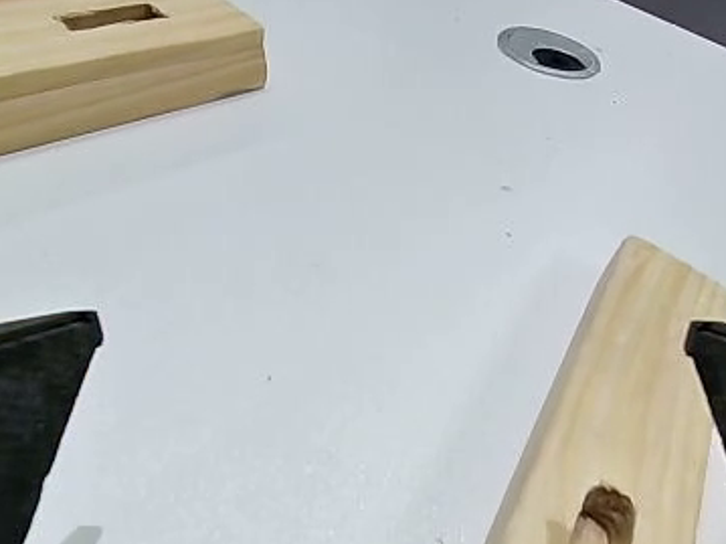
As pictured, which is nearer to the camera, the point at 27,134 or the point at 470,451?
the point at 470,451

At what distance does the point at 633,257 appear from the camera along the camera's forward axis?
0.180 meters

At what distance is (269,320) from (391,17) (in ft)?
0.711

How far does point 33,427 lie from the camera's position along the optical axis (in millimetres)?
83

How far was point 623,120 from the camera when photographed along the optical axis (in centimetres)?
28.1

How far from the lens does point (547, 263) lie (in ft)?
0.648

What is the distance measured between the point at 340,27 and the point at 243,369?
0.208 meters

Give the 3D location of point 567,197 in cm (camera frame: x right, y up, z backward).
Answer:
(7.7, 2.8, -22.7)

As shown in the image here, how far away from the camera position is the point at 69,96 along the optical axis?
20.1 cm

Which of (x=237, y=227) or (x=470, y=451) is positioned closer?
(x=470, y=451)

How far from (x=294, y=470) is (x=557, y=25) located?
31.0cm

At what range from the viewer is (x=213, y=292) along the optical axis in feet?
0.554

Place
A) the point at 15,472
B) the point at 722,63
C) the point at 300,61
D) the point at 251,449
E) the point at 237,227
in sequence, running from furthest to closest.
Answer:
the point at 722,63
the point at 300,61
the point at 237,227
the point at 251,449
the point at 15,472

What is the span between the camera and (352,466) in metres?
0.138

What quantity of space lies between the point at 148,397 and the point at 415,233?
0.314ft

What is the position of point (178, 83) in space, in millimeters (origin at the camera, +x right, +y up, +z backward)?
(-65, 66, -224)

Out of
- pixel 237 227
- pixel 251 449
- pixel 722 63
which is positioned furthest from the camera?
pixel 722 63

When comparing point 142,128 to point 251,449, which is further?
point 142,128

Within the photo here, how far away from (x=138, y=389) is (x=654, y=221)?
186mm

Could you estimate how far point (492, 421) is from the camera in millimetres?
151

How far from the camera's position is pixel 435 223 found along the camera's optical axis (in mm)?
204

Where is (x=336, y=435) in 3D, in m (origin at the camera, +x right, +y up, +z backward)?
(-0.006, -0.038, -0.143)

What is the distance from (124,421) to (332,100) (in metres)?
0.159
